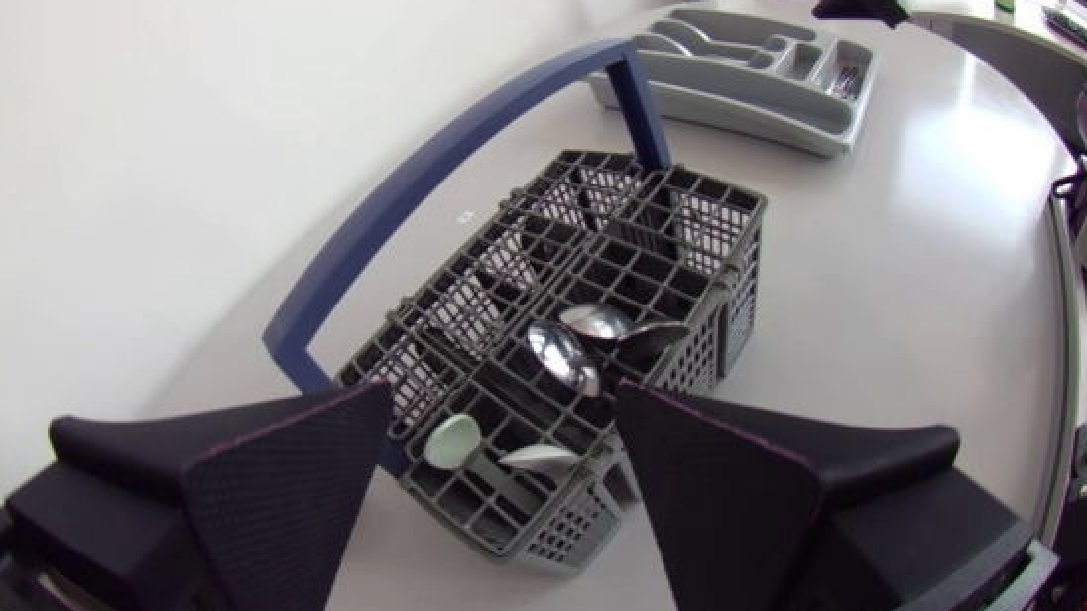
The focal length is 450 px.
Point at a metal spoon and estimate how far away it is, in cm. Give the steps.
Pixel: (552, 342)
Edge pixels: (536, 322), (594, 395)
Apparent size = sqrt((594 - 536)^2 + (395 - 322)^2) = 93 px
Actual size: about 3.5 cm
Depth = focal length * actual size / apparent size = 450 * 3.5 / 93 = 16.9 cm
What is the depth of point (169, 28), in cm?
40.9
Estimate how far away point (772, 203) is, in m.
0.354
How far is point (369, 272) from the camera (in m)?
0.516
